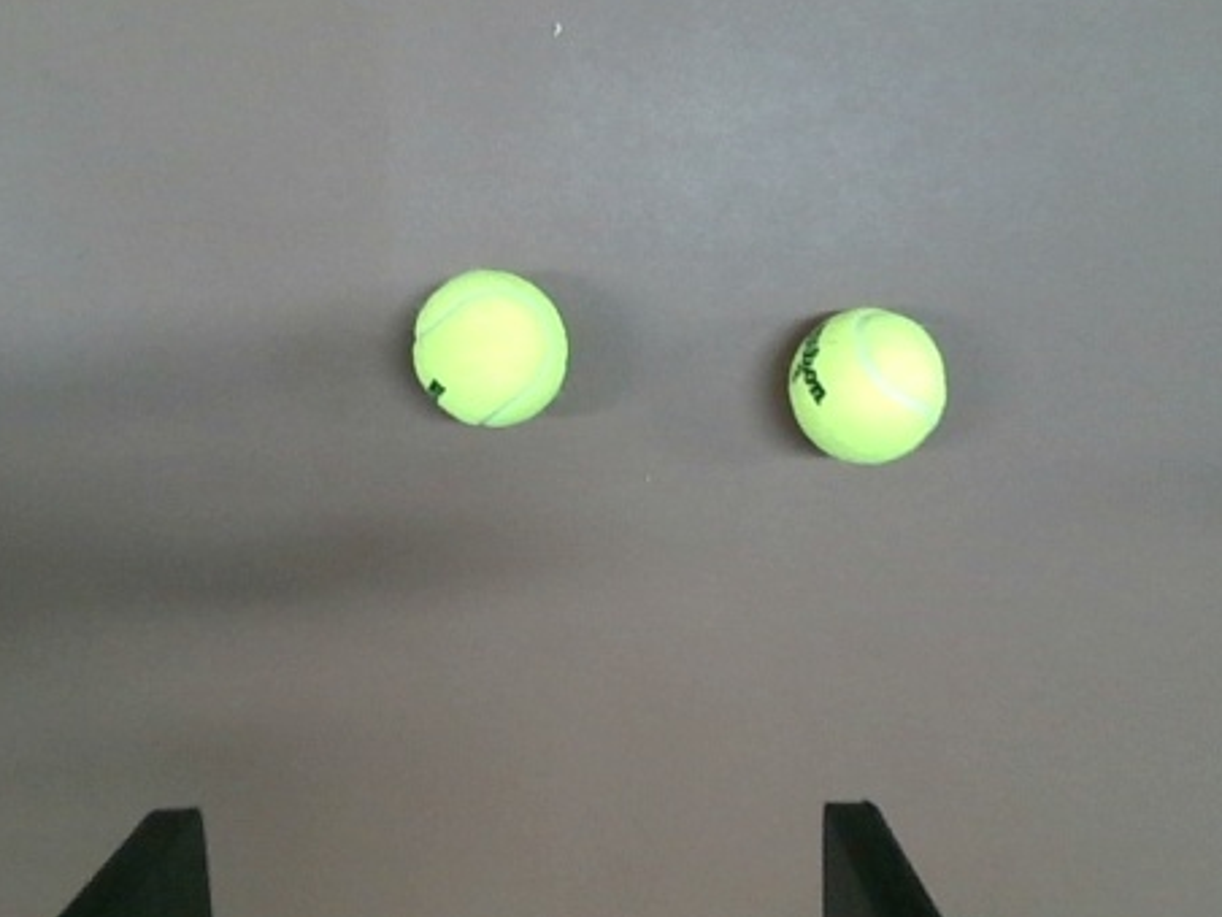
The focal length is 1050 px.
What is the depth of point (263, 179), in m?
0.469
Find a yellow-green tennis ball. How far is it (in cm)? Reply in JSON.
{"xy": [869, 371], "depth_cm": 43.6}
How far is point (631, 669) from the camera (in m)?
0.521
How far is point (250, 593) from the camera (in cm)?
50.6
